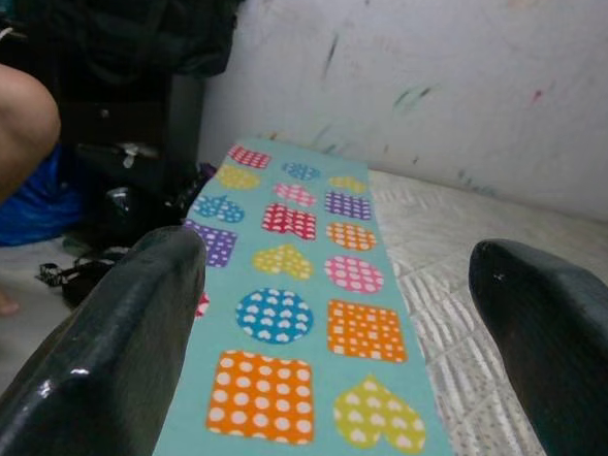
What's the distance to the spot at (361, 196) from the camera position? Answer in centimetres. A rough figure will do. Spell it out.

one hundred twenty-two centimetres

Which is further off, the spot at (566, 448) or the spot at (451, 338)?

the spot at (451, 338)

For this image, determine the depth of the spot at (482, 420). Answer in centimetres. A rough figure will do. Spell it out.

fifty-nine centimetres

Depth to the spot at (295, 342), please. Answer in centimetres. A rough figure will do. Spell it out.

sixty-five centimetres

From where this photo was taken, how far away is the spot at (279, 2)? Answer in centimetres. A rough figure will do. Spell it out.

one hundred twenty-eight centimetres

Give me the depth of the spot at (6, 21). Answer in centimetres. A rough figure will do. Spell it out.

one hundred six centimetres

